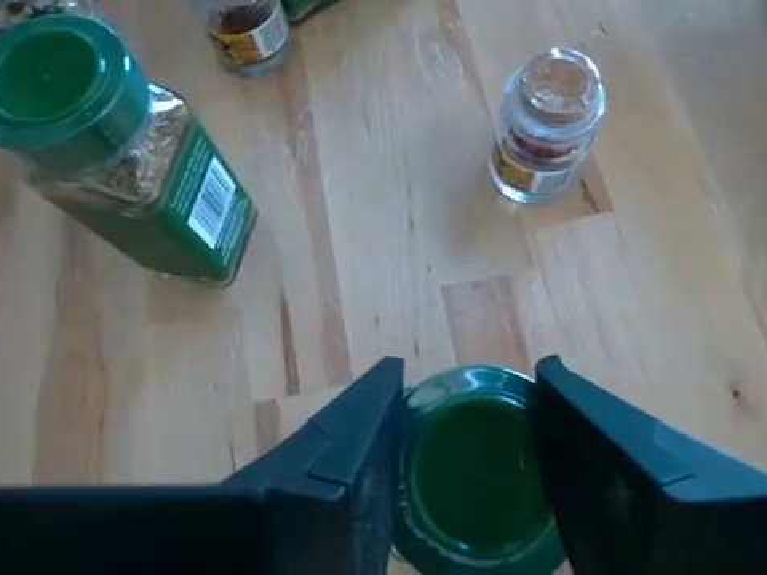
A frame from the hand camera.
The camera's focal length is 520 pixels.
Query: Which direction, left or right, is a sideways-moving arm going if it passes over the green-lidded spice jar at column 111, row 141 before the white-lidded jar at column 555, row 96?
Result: right
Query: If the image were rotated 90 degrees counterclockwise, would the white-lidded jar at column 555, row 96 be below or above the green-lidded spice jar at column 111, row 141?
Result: above
